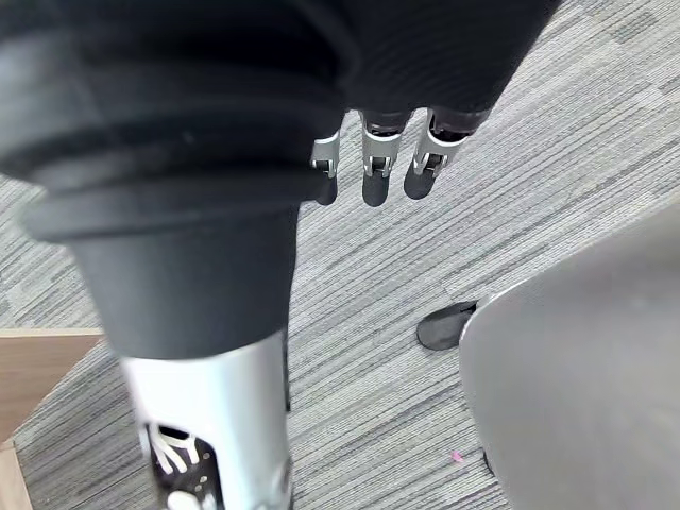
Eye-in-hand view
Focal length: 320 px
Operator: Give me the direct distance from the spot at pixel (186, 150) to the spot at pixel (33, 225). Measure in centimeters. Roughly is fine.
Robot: 3 cm
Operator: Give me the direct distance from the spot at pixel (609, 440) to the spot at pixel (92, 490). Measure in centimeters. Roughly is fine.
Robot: 96 cm
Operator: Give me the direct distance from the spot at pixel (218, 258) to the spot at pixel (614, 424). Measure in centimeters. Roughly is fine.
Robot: 20 cm
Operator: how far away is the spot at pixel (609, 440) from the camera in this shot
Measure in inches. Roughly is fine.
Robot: 6 in
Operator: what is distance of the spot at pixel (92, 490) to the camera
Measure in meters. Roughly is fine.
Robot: 0.70 m
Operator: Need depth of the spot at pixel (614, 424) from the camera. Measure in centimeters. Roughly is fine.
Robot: 15 cm
